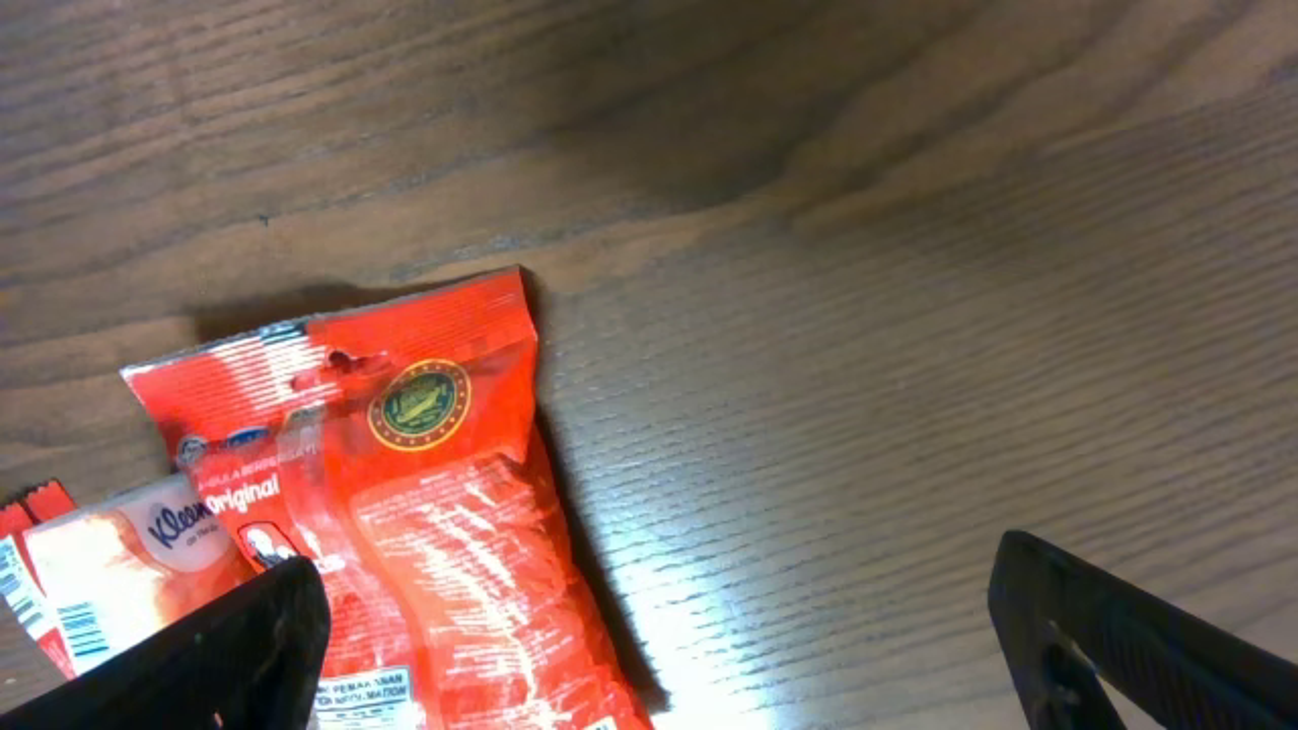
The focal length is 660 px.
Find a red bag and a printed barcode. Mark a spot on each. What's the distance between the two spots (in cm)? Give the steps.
Red bag: at (345, 418), depth ≈ 18.1 cm
Printed barcode: at (88, 641), depth ≈ 16.1 cm
Gap in the image plane ≈ 7.6 cm
Depth gap = 18.1 − 16.1 = 2.0 cm
Total distance = √(gap in the image plane² + depth gap²) = √(7.6² + 2.0²) = 7.9 cm
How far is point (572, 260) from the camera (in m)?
0.202
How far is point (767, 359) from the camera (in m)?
0.204
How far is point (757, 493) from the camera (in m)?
0.209
